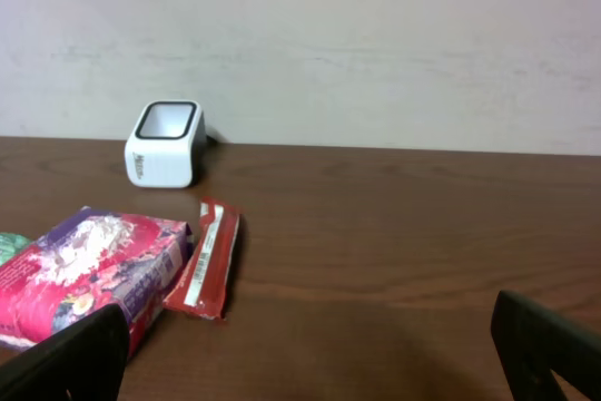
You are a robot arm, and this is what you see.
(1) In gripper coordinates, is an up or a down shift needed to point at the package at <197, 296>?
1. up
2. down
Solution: 2
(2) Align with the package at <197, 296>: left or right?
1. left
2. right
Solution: 1
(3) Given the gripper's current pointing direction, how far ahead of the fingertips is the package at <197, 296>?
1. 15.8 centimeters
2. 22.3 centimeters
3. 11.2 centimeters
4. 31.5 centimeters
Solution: 1
